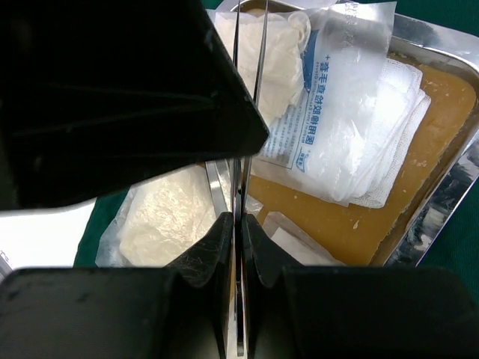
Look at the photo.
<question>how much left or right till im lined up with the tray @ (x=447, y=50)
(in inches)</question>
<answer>4.3 in to the right.</answer>
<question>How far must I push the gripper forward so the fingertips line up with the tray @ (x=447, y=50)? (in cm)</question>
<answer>6.2 cm.</answer>
